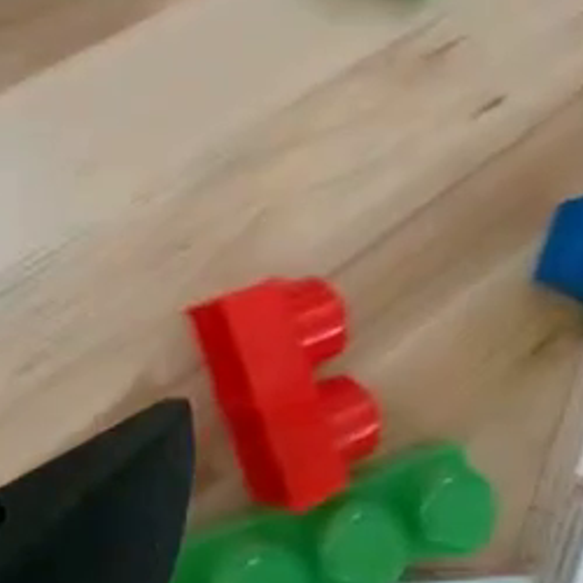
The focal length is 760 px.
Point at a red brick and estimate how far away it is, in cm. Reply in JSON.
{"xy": [285, 385], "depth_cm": 20.9}
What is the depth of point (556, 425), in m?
0.28
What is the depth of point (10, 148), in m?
0.22
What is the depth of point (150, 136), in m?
0.23
